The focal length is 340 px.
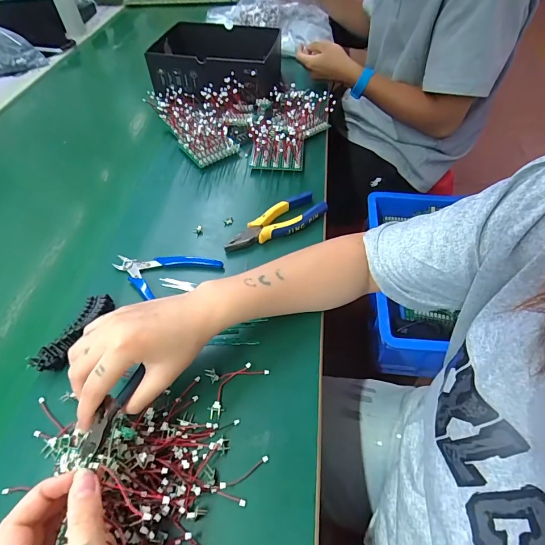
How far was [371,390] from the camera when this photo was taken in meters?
0.519

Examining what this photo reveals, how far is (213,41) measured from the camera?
77.4cm

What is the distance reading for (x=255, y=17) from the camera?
844 mm

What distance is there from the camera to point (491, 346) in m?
0.259

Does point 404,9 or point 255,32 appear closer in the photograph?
point 404,9

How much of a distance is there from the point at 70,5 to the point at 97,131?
13.38 inches

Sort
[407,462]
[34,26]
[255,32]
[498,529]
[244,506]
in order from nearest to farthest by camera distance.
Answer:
[498,529] < [244,506] < [407,462] < [255,32] < [34,26]

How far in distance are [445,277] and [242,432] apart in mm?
238

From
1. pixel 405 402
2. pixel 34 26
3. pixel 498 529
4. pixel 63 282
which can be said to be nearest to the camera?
pixel 498 529

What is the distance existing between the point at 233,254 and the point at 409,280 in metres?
0.226

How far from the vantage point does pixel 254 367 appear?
367mm

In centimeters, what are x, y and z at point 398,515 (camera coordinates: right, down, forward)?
(13.3, 25.5, 37.4)

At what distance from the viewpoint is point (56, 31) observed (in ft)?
3.088

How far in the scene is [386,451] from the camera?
45.1 centimetres

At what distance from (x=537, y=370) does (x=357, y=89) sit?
2.132ft

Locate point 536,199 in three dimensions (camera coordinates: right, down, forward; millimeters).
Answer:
(176, -49, 226)

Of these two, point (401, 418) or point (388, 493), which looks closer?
point (388, 493)

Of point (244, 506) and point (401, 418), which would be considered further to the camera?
point (401, 418)

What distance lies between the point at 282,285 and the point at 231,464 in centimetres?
17.0

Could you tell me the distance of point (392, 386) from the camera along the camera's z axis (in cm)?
54.1

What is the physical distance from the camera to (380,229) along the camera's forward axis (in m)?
0.391

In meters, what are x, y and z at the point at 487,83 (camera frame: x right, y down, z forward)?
(0.387, -0.340, 0.598)

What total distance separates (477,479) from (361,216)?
701 mm
